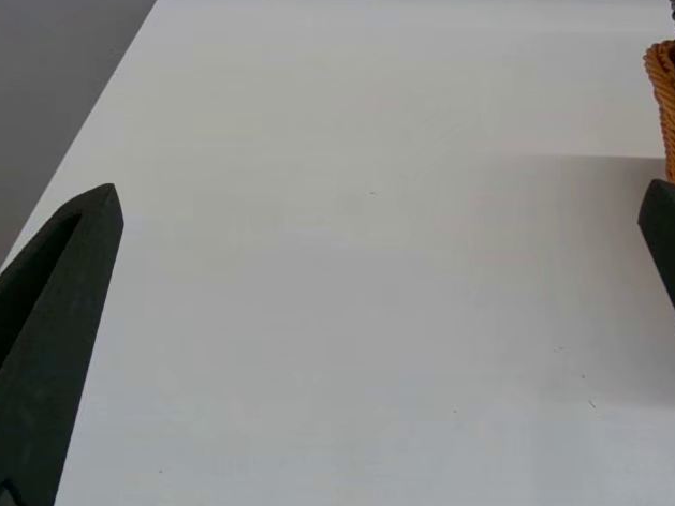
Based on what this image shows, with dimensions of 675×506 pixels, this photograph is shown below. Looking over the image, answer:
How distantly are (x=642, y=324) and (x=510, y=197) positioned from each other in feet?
0.41

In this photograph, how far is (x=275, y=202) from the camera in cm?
45.3

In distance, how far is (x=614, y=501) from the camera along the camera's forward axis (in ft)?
1.00

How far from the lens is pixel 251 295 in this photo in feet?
1.29

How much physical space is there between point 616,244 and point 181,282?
0.27 meters

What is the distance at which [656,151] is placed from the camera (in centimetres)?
50.6

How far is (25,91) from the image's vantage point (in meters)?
0.83

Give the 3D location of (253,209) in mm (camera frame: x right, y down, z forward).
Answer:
(-54, -28, 447)

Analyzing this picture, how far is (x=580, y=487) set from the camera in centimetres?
31.0

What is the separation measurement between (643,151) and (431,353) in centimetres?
25.9

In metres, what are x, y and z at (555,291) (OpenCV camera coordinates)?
(0.126, 0.022, 0.400)

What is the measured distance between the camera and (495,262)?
416 millimetres

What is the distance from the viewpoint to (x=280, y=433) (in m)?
0.33

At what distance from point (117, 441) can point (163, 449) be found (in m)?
0.02

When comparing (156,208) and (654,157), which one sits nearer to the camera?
(156,208)

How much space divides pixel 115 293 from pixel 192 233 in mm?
63

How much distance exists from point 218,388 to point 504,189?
23.9 centimetres

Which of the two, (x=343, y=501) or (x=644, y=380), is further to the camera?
(x=644, y=380)

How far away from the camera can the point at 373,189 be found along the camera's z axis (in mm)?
465

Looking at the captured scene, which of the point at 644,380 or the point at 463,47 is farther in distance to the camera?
the point at 463,47

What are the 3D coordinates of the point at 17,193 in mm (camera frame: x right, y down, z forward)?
(-433, -81, 936)

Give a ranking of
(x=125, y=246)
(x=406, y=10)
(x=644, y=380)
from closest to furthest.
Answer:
1. (x=644, y=380)
2. (x=125, y=246)
3. (x=406, y=10)

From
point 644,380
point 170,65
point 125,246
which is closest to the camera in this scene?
point 644,380
